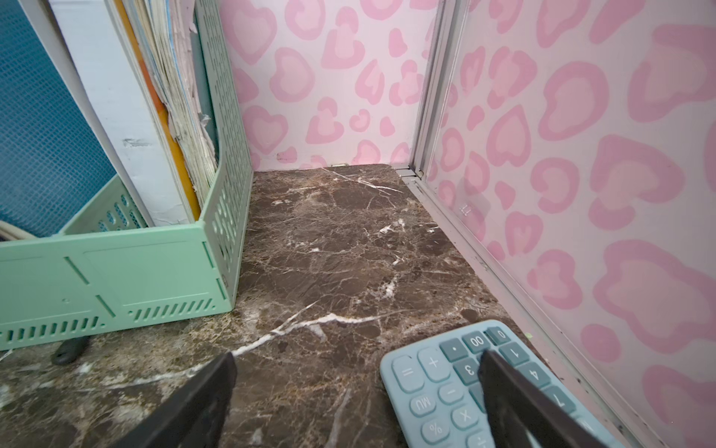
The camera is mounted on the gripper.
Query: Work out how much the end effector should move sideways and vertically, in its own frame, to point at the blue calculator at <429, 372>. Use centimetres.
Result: 5.2 right, 8.2 down
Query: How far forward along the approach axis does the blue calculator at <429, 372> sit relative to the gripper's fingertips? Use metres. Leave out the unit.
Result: 0.056
